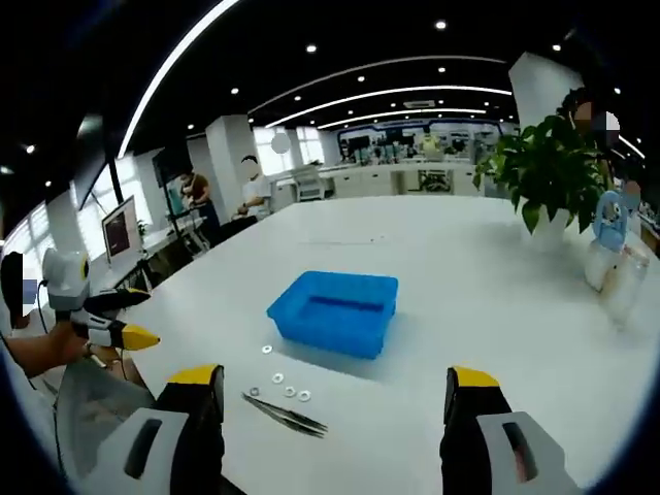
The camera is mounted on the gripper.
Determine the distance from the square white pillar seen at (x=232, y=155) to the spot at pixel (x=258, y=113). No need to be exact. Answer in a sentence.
From the square white pillar seen at (x=232, y=155) to the spot at pixel (x=258, y=113) it is 1.4 meters.
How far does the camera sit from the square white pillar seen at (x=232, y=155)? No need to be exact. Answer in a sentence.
In camera coordinates, the square white pillar seen at (x=232, y=155) has a depth of 3.2 meters.
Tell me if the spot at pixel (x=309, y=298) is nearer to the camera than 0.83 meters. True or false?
true
